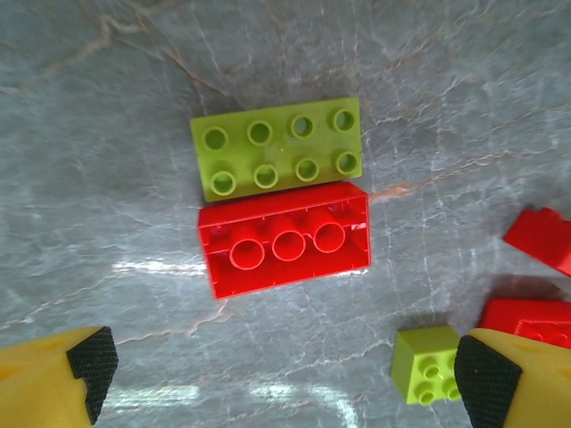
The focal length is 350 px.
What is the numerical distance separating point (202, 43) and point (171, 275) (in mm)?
94

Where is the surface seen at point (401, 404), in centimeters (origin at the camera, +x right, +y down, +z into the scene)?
(7.1, 11.2, 20.6)

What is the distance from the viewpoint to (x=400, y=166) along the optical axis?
155 mm

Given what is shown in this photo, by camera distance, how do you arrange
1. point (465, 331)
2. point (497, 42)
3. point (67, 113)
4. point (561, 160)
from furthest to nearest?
point (465, 331) → point (561, 160) → point (497, 42) → point (67, 113)

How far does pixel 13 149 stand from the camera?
0.12 metres

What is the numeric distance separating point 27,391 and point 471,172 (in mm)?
176

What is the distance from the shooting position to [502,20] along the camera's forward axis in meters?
0.14

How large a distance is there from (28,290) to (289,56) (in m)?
0.14

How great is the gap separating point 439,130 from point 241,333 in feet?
0.43

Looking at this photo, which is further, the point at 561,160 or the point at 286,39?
the point at 561,160

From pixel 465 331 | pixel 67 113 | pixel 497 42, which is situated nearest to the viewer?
pixel 67 113

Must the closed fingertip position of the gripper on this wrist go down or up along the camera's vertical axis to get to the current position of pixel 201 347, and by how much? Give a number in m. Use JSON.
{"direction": "down", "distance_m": 0.029}

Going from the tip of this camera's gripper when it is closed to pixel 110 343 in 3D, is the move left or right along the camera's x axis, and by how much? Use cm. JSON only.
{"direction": "left", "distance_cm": 4.6}

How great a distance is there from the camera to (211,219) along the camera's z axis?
126 millimetres

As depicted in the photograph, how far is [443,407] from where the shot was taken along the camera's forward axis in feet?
0.70

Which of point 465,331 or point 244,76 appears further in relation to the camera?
point 465,331

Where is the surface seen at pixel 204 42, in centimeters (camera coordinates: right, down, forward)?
(-2.7, -6.2, 12.5)

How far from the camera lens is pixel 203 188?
0.13 meters

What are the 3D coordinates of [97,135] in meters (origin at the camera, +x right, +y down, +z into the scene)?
(-0.068, -0.029, 0.129)

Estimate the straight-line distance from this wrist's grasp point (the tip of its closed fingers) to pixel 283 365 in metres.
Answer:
0.10

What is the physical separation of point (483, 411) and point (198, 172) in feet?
0.39

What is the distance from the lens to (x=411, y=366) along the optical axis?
0.568 feet

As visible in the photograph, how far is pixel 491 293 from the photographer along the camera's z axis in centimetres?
19.0

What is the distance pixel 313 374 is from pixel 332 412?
0.103ft

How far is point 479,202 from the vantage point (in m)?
0.17

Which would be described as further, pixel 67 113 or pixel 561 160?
pixel 561 160

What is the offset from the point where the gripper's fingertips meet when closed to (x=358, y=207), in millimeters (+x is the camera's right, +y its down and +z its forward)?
(28, -38, 40)
